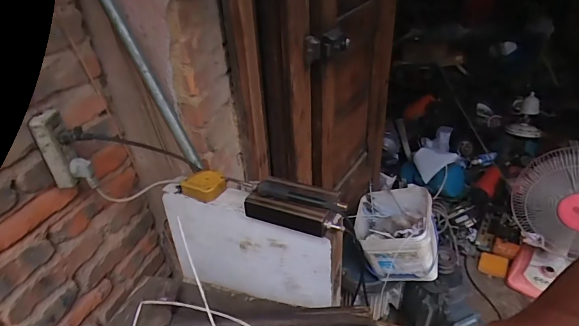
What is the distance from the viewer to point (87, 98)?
74.2 cm

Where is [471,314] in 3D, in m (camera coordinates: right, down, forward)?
(0.565, 0.469, 1.158)

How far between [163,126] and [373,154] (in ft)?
3.202

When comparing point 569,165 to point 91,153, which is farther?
point 569,165

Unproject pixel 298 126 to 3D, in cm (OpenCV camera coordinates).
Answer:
(2.5, -9.9, 101.0)

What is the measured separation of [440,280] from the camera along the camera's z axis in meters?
1.161

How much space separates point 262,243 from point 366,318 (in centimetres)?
22.2

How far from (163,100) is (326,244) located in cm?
40.3

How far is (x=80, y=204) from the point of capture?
76.2cm

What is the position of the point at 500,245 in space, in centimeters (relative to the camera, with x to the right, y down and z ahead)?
(87.8, 34.5, 155.5)

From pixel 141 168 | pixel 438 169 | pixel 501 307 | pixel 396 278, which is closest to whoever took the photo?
pixel 141 168

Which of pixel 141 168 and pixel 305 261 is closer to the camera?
pixel 305 261

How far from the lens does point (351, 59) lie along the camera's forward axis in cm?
103.5

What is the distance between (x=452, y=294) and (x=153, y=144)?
973 mm

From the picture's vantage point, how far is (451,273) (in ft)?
3.811

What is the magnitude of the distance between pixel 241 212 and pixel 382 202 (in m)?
0.680

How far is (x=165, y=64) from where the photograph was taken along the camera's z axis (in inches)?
28.92

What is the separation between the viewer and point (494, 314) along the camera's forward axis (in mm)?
1408

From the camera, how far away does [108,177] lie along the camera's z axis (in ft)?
2.692

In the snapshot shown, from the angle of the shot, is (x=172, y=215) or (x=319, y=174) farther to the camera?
(x=319, y=174)

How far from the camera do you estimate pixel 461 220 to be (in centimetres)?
163.5

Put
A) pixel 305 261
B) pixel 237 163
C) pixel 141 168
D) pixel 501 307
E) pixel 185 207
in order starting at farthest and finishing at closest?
pixel 501 307 → pixel 237 163 → pixel 141 168 → pixel 185 207 → pixel 305 261

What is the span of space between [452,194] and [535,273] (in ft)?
1.425
